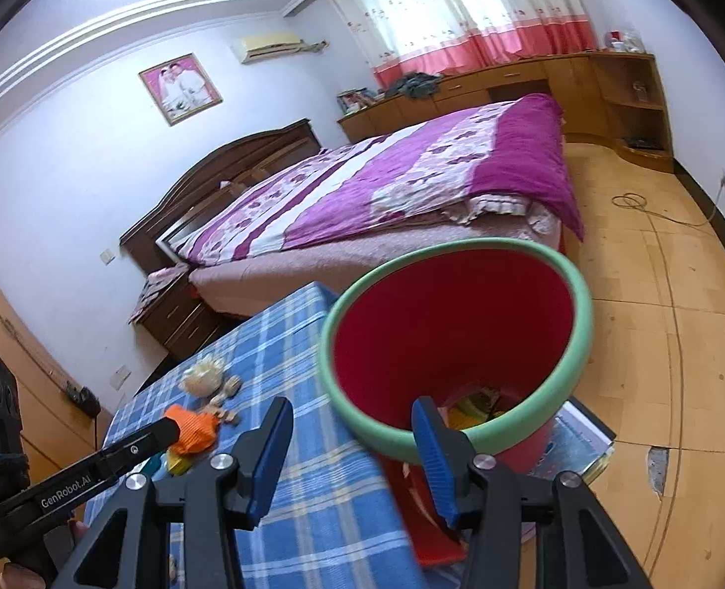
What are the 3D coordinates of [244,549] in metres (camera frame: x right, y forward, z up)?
(-0.099, 0.175, -0.213)

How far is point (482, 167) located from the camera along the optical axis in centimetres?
59.3

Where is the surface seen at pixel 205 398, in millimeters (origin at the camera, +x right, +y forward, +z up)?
(-231, 386, -148)

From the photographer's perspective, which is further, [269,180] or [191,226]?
[269,180]

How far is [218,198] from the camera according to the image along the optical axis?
6.871 feet

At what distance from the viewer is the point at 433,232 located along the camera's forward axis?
2.195 ft

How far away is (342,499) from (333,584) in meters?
0.069

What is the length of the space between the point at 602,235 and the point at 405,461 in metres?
1.383

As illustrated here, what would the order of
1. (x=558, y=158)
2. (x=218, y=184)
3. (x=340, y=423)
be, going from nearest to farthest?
(x=340, y=423) < (x=558, y=158) < (x=218, y=184)

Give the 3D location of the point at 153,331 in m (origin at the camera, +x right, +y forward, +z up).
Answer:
(-1.270, 1.532, -0.190)

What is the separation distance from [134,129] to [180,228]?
971 mm

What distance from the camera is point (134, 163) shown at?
5.410ft

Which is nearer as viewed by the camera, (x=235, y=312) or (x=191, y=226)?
(x=235, y=312)

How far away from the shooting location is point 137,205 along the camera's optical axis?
1701 mm

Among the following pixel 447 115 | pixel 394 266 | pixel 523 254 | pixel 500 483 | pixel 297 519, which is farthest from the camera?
pixel 447 115

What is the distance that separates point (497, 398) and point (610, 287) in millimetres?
812

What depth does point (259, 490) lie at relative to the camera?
0.217ft

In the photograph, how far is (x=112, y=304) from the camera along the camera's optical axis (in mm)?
1569

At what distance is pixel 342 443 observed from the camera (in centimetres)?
23.4

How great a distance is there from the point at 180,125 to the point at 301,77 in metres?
1.589

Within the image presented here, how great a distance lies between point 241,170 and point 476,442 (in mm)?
2657

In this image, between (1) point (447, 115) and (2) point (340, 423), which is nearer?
(2) point (340, 423)

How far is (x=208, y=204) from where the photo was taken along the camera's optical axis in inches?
80.27
